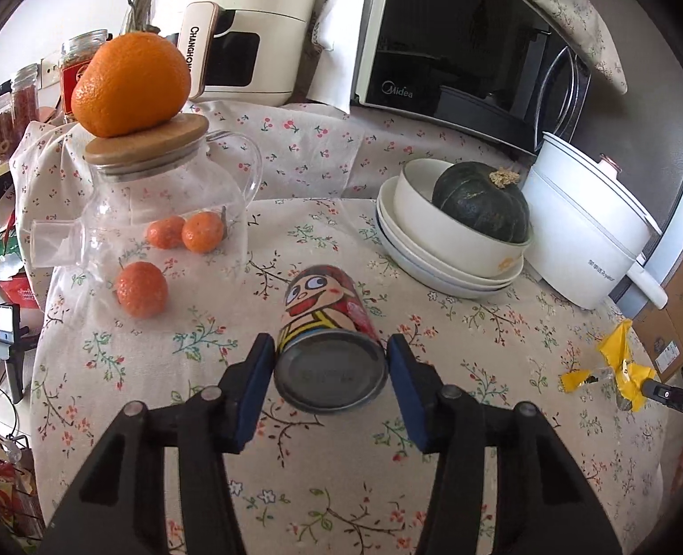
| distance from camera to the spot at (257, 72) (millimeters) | 259 |
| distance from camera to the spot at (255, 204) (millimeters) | 283 |
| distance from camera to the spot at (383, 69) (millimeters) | 224 |
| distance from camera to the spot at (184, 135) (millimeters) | 114 |
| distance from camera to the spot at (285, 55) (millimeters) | 265 |
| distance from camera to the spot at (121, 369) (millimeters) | 131 |
